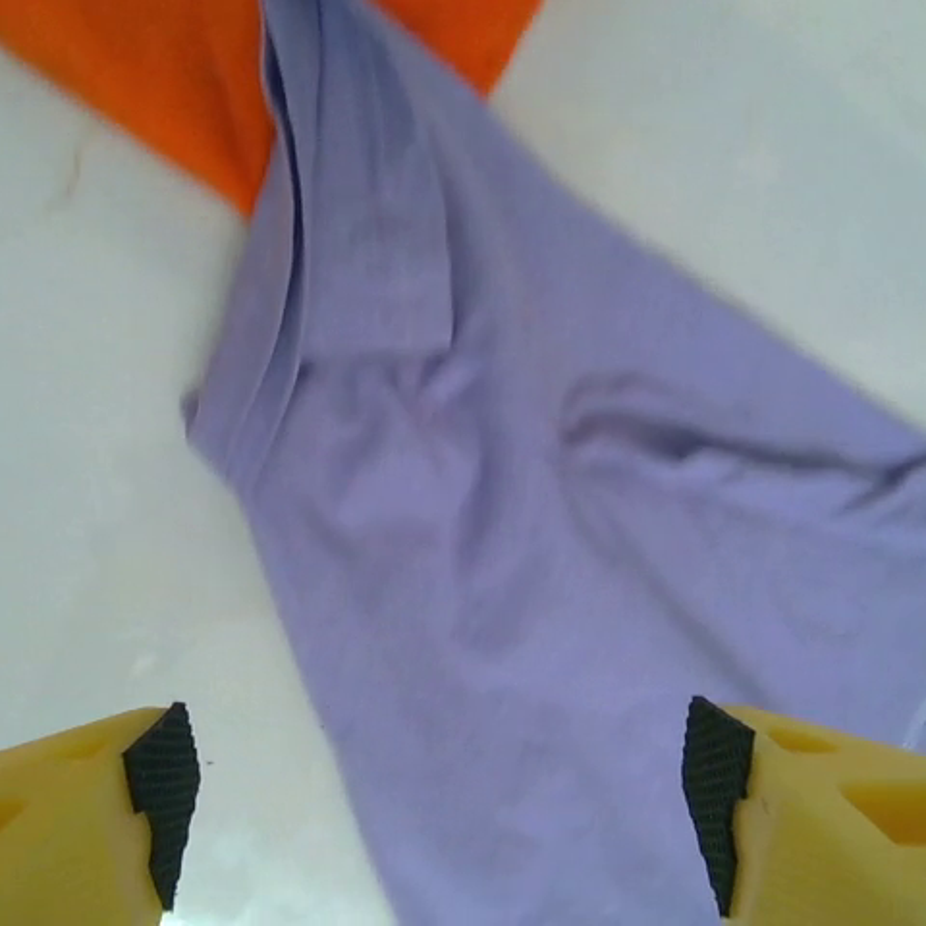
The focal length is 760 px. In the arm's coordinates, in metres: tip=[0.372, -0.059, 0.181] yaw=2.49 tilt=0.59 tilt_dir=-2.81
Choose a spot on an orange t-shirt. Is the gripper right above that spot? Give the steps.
Orange t-shirt: pixel (176, 80)
Spot straight below the gripper: (262, 586)
Error right in the picture ≈ -0.028 m
Error up in the picture ≈ 0.155 m
Picture right, in the arm's axes = (cos(yaw), sin(yaw)) = (cos(2.49), sin(2.49)) = (-0.795, 0.606)
Picture up, in the arm's axes = (-sin(yaw), cos(yaw)) = (-0.606, -0.795)
Move = error right · picture right + error up · picture up = -0.028 · (-0.795, 0.606) + 0.155 · (-0.606, -0.795) = (-0.072, -0.140) m
Target = tip + move = (0.372, -0.059) + (-0.072, -0.140) = (0.300, -0.199) m
Length of the move = √((-0.072)² + (-0.140)²) = 0.157 m
Lined up (within 0.02 m)? 0.157 ≥ 0.02, so no
